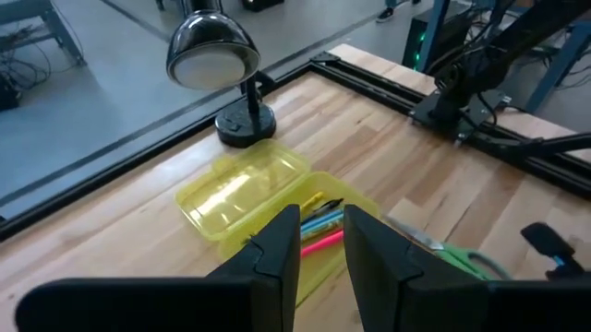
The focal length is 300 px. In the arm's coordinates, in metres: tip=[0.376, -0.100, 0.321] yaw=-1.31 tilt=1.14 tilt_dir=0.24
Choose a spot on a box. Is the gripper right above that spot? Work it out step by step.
Box: pixel (247, 193)
Where the gripper would land: below the image
Offset right in the image ≈ -0.088 m
Offset up in the image ≈ 0.281 m
Image right, in the arm's axes = (cos(yaw), sin(yaw)) = (cos(-1.31), sin(-1.31)) = (0.258, -0.966)
Image up, in the arm's axes = (-sin(yaw), cos(yaw)) = (0.966, 0.258)
Move = offset right * image right + offset up * image up = -0.088 * (0.258, -0.966) + 0.281 * (0.966, 0.258) = (0.249, 0.158) m
Target = tip + move = (0.376, -0.100) + (0.249, 0.158) = (0.625, 0.058) m
Distance to move = sqrt(0.249^2 + 0.158^2) = 0.295 m
Lined up (within 0.02 m)? 0.295 >= 0.02, so no
